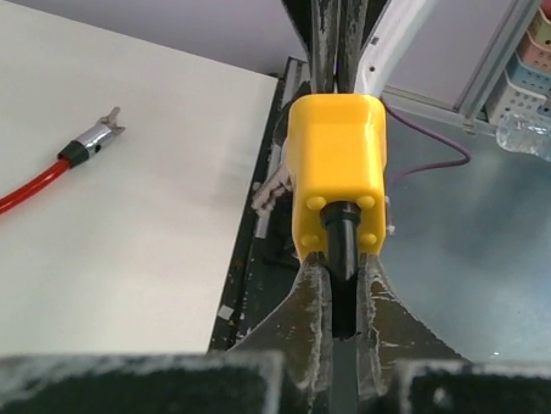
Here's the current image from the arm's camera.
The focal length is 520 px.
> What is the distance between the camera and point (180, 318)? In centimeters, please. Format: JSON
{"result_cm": 47.9}
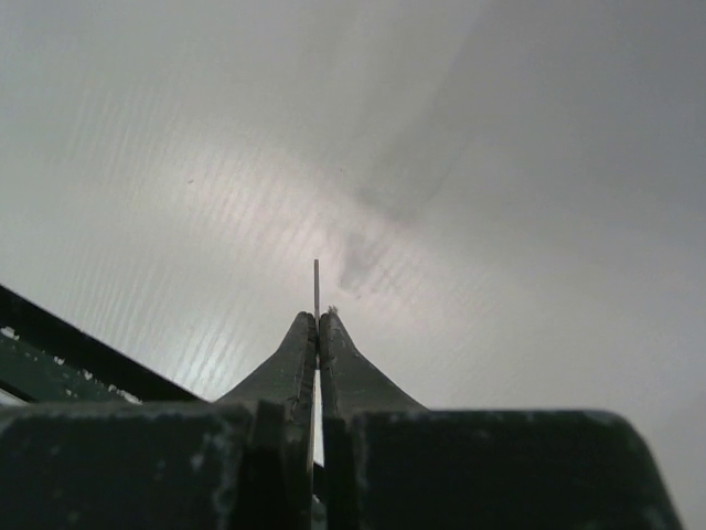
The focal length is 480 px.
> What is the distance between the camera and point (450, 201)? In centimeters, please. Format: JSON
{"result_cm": 19.0}
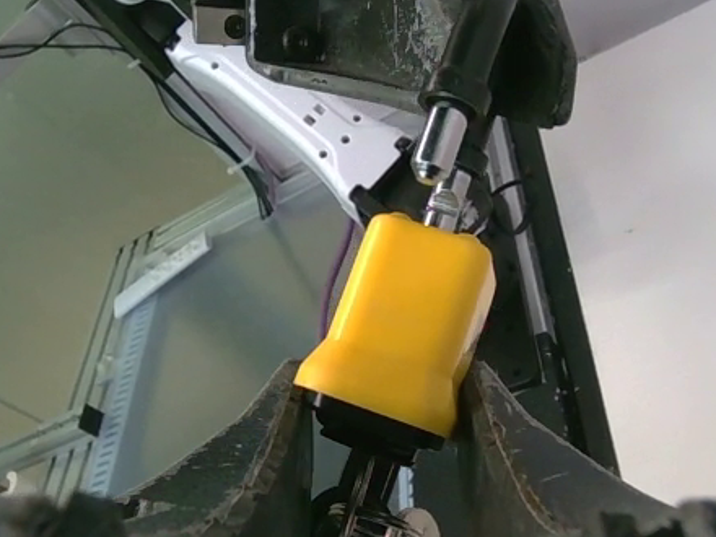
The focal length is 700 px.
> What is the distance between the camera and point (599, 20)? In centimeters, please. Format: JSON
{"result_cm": 71.9}
